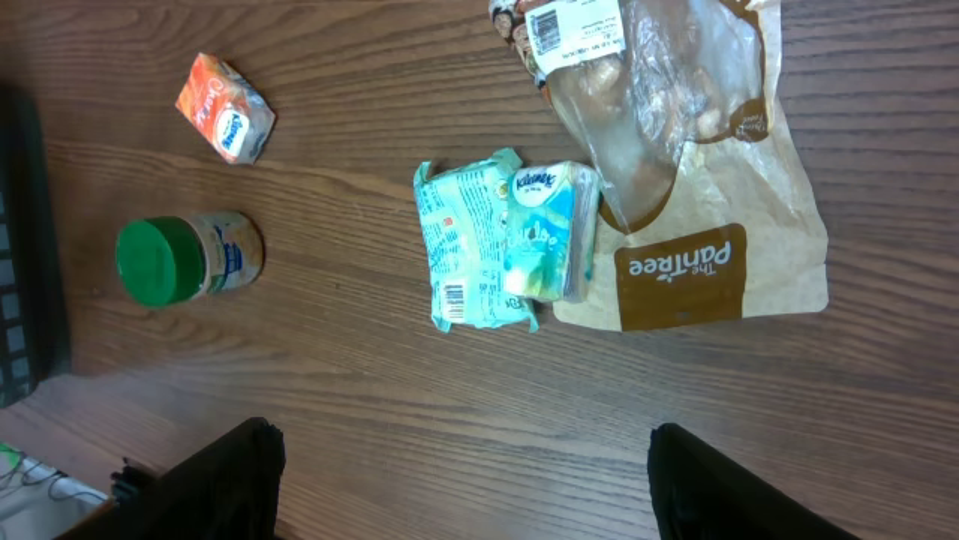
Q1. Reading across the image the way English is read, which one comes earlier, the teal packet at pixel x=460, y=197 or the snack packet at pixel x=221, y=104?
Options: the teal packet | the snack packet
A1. the snack packet

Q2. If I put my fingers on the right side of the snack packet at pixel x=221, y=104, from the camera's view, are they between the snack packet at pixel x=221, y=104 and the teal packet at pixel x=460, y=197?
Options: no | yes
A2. yes

